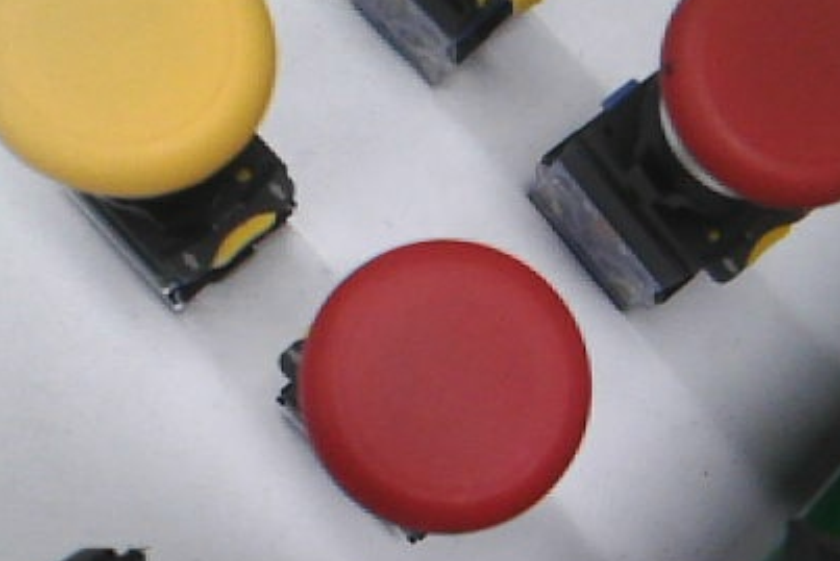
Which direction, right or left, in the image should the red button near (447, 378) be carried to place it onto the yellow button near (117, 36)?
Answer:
left
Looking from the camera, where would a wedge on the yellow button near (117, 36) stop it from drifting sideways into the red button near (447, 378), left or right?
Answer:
right
